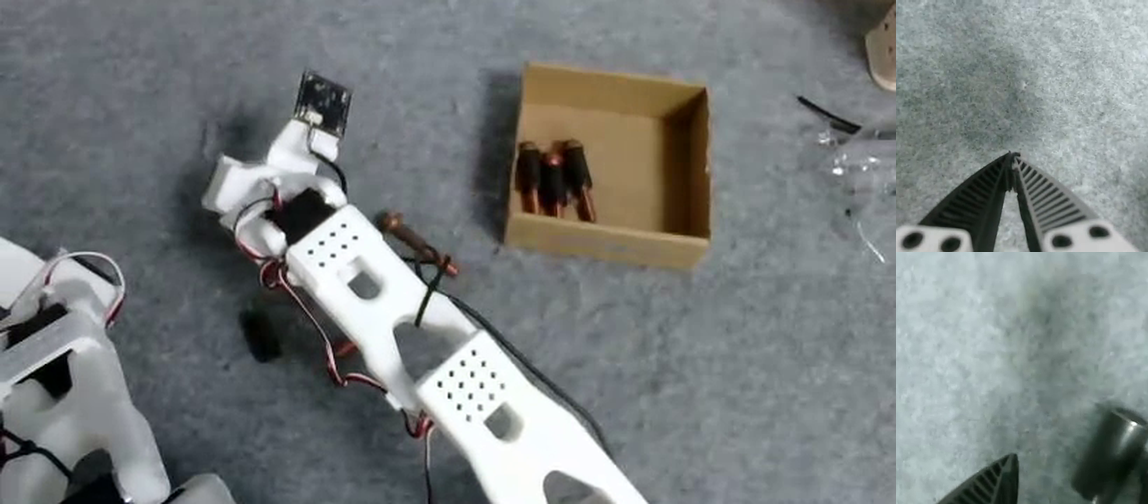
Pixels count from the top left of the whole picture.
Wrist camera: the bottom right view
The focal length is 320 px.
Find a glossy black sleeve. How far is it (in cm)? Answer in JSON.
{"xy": [1114, 453], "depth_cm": 11.2}
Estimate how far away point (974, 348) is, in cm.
16.8
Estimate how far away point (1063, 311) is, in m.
0.138
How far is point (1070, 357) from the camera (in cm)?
13.4
